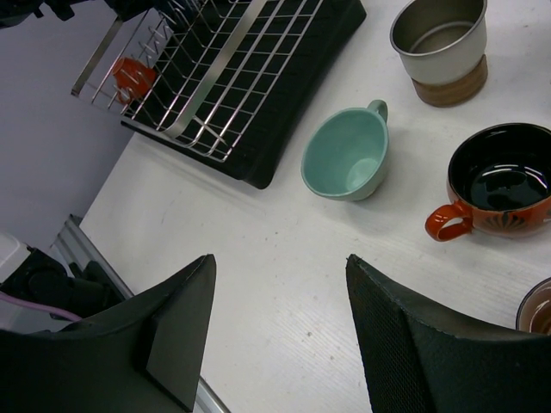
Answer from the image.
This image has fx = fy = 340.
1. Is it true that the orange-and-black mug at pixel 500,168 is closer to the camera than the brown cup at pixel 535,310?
no
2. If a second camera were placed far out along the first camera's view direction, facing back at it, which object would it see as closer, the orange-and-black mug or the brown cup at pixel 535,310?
the orange-and-black mug
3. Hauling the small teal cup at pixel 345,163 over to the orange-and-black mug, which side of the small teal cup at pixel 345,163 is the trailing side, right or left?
left
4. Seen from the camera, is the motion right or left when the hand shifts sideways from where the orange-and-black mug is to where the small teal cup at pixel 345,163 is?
left
